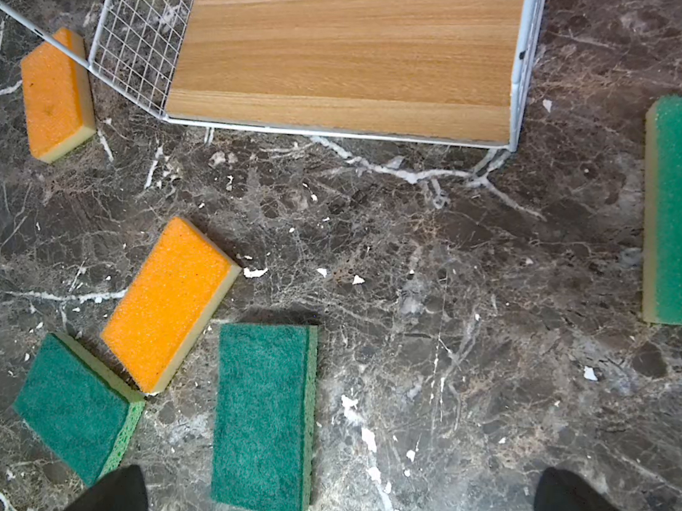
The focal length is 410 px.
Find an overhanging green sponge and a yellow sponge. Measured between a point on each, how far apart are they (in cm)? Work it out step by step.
Overhanging green sponge: at (77, 404), depth ≈ 34.5 cm
Yellow sponge: at (188, 276), depth ≈ 32.7 cm
Gap in the image plane ≈ 14.1 cm
Depth gap = 34.5 - 32.7 = 1.8 cm
Total distance = √(gap in the image plane² + depth gap²) = √(14.1² + 1.8²) = 14.2 cm
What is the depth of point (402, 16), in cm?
30.4
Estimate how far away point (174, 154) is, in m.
0.378
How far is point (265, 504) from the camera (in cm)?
27.4
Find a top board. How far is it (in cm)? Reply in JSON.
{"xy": [356, 17], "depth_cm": 31.8}
